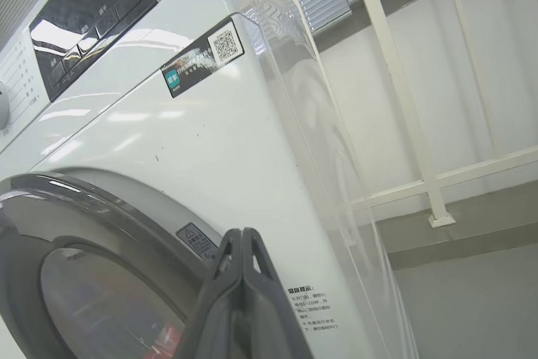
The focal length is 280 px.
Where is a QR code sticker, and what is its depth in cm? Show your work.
Pixel: (227, 50)
Edge pixels: (218, 29), (231, 59)
Size in pixels = sqrt((231 - 218)^2 + (59 - 29)^2) = 33 px
Real size ≈ 2.1 cm
Depth = focal length * real size / size in pixels = 280 * 2.1 / 33 = 17.8 cm
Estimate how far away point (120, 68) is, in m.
0.22
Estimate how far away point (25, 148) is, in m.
0.30
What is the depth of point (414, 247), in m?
0.76
